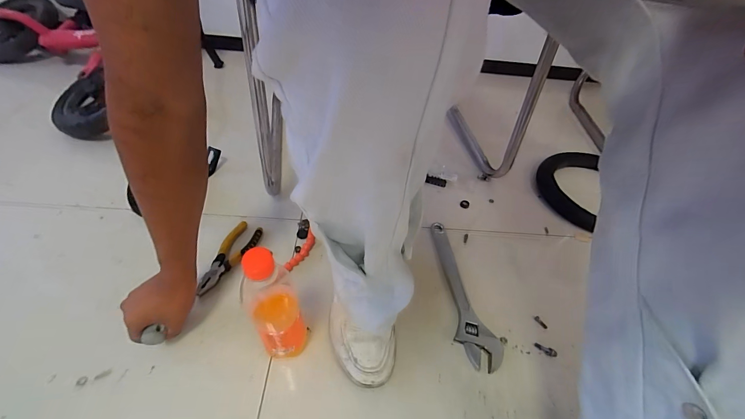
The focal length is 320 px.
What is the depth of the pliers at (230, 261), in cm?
58.0
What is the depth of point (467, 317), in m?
0.571
